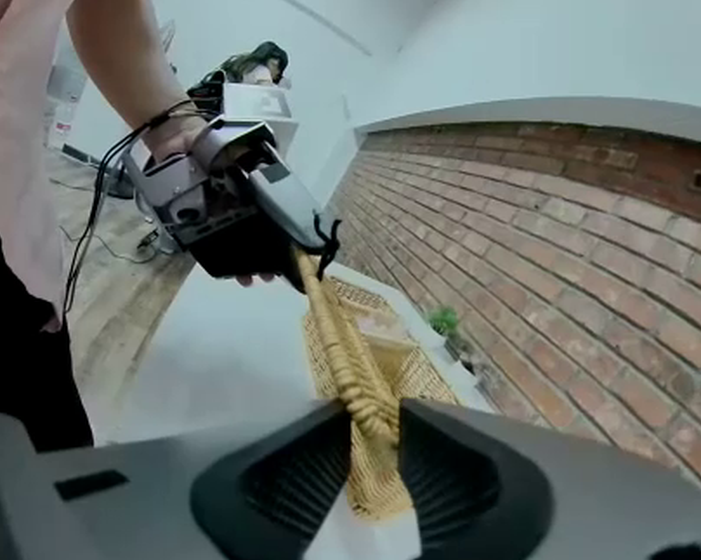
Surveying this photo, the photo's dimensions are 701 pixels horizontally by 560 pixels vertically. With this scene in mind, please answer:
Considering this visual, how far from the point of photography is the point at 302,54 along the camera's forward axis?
1804mm

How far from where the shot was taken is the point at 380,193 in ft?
4.524

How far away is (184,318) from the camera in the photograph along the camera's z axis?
0.302 metres

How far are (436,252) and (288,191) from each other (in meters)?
0.736

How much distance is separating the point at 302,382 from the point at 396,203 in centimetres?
103.3

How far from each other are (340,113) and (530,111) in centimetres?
190.4

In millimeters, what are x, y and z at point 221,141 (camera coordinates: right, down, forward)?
(-94, -98, 166)

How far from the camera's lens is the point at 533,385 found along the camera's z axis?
1.397ft

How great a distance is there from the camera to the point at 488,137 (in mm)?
786

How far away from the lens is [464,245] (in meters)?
0.731

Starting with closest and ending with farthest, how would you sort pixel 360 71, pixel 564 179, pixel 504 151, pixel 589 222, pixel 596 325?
pixel 596 325, pixel 589 222, pixel 564 179, pixel 504 151, pixel 360 71

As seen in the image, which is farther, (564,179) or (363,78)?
(363,78)

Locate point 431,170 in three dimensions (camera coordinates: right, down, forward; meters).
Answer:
(0.342, -0.471, 1.035)

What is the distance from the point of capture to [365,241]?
131.0 centimetres

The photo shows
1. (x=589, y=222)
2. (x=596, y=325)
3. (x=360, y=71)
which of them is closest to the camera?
(x=596, y=325)

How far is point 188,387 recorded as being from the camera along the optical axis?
23.0 cm

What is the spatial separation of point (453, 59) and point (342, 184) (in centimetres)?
132.1

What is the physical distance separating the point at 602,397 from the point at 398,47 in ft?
9.207

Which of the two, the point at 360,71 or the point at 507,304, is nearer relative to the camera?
the point at 507,304

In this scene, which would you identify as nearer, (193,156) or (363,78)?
(193,156)

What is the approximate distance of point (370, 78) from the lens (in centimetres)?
196.7

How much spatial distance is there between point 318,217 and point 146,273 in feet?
5.337

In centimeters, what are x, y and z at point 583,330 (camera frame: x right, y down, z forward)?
(43.2, 9.9, 37.8)
